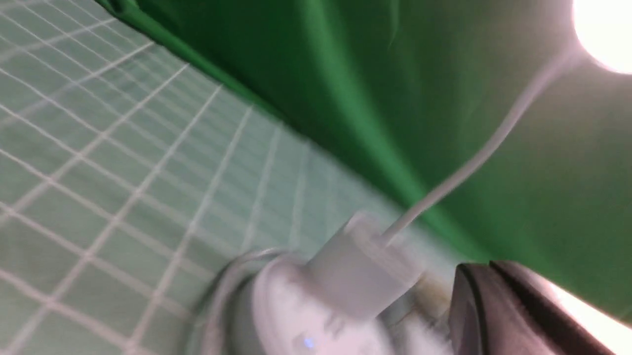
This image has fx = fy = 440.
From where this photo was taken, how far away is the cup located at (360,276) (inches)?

13.3 inches

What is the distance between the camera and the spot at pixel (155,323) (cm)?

29.1 centimetres

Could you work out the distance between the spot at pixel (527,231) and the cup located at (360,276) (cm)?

40.5 centimetres

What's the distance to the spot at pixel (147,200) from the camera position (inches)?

14.8 inches

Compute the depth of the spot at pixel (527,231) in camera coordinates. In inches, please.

25.3 inches

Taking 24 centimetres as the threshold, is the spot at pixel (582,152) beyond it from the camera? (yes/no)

yes

